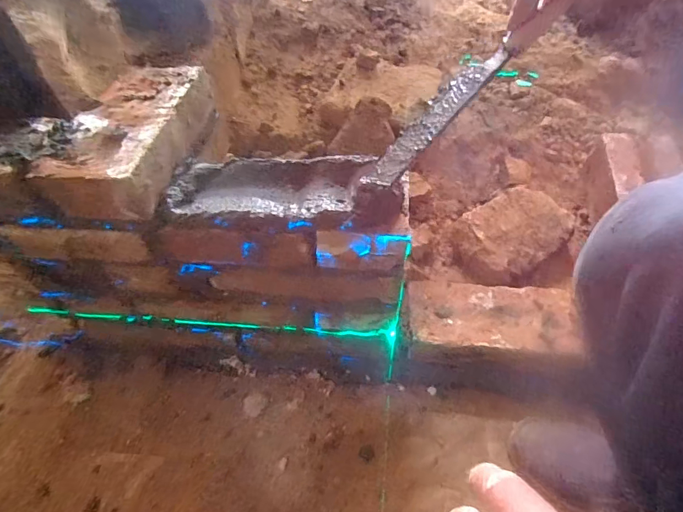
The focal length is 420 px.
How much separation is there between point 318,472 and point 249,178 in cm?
39.1

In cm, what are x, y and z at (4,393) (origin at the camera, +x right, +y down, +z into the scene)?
(-51.2, 20.9, 64.5)

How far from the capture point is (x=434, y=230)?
831 millimetres

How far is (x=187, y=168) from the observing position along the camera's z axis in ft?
1.58

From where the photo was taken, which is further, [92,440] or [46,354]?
[46,354]

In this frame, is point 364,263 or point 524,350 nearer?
point 364,263

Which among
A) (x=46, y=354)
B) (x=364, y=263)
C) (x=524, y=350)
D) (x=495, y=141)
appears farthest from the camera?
(x=495, y=141)

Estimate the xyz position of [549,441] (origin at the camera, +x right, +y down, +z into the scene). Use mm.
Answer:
(267, 239, 544)

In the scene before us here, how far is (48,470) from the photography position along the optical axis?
0.57m

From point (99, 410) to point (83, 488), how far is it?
0.10 m

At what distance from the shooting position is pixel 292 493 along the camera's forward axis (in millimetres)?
547

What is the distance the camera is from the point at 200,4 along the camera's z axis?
851 millimetres

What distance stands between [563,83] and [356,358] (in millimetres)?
858

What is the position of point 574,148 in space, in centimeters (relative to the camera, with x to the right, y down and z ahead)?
(52.3, -24.2, 95.2)

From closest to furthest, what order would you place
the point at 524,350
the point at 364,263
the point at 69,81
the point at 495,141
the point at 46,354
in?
the point at 364,263, the point at 69,81, the point at 524,350, the point at 46,354, the point at 495,141

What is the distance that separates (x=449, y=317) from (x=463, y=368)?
2.92 inches

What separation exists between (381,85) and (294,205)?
0.60 metres

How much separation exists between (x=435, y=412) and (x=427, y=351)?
0.296 ft

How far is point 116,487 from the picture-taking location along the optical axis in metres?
0.56

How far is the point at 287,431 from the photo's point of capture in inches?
23.47

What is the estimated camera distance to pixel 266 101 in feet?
3.22

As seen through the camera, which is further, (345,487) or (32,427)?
(32,427)

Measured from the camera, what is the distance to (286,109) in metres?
0.97
